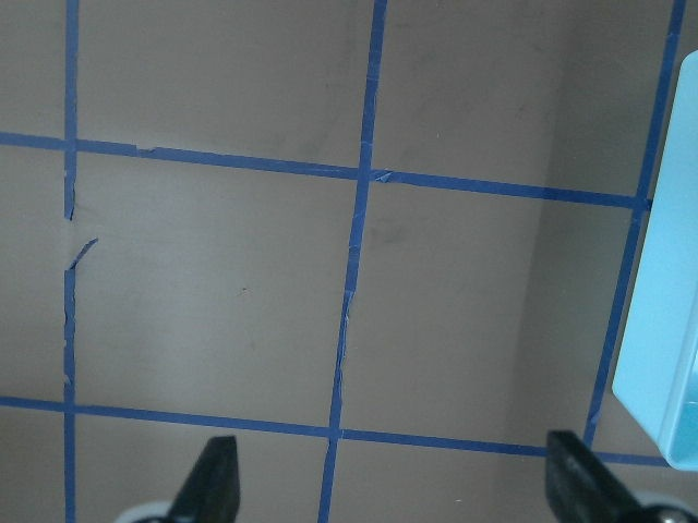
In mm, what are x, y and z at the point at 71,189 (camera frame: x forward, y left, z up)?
(426, 241, 59)

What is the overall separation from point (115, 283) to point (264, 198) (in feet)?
0.503

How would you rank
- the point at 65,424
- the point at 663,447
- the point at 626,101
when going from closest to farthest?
the point at 663,447 < the point at 626,101 < the point at 65,424

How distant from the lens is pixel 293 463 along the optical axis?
1.570 feet

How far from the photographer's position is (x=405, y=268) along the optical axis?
44.2 centimetres

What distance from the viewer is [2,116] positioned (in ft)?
1.358

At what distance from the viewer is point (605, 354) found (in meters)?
0.458

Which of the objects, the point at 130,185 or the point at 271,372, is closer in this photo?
the point at 130,185

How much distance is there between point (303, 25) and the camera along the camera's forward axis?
1.319 feet

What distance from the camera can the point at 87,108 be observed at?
1.357ft

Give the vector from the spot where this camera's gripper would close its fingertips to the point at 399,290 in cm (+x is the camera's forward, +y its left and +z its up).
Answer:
(28.6, -2.8, 3.1)

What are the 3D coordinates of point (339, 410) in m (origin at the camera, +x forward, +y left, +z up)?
(0.468, 0.015, -0.141)

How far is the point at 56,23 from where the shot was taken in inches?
15.76

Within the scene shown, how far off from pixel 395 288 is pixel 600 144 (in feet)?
0.691

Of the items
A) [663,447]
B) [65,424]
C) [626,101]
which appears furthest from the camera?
[65,424]

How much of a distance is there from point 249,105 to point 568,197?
280mm

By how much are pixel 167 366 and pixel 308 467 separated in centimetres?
16.3

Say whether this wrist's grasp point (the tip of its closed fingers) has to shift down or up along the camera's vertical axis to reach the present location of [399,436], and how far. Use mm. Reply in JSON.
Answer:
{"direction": "down", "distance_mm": 107}

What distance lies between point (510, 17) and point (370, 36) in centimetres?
11.3

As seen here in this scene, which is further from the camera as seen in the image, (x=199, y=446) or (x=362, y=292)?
(x=199, y=446)

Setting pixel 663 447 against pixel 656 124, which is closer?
pixel 663 447

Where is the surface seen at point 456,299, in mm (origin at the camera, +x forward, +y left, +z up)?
(447, -89, -36)

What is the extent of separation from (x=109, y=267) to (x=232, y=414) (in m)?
0.173

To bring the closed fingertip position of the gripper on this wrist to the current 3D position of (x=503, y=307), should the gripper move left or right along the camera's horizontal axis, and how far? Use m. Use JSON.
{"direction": "right", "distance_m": 0.121}

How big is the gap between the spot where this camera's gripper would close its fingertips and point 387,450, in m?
0.340

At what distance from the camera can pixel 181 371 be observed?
1.507 ft

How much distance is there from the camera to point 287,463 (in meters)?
0.479
